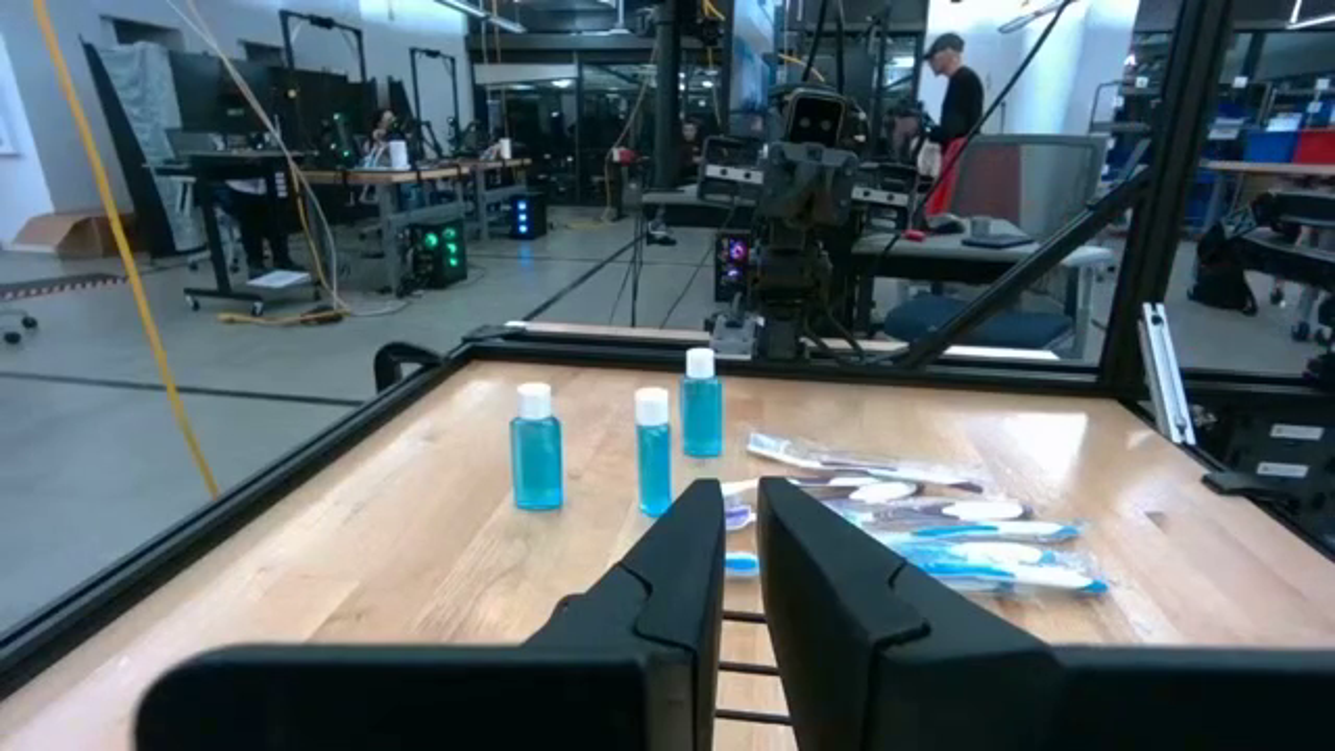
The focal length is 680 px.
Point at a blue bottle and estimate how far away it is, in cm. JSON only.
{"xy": [535, 428], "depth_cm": 46.3}
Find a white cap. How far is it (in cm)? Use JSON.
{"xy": [651, 397], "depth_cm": 45.3}
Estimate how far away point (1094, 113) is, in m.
4.444
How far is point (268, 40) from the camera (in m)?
4.726
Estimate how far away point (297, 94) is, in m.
4.294
